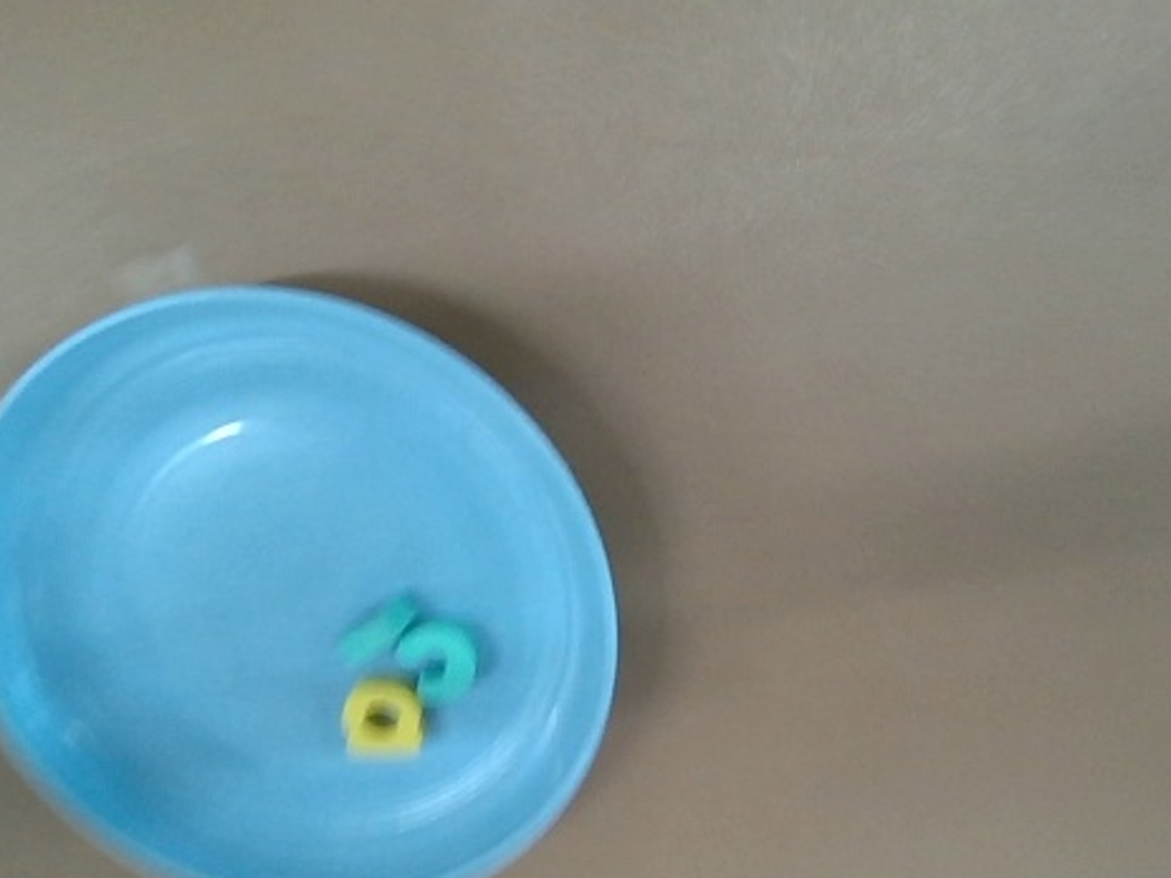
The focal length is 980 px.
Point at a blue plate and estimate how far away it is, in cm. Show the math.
Pixel: (226, 469)
Endpoints: (9, 396), (559, 809)
Size in the image = sqrt((559 - 9)^2 + (809 - 396)^2) = 688 px
Physical size ≈ 19.5 cm
Depth = focal length * physical size / size in the image = 980 * 19.5 / 688 = 27.8 cm
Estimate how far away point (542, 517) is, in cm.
27.7
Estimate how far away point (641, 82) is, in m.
0.249
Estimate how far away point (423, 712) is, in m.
0.310
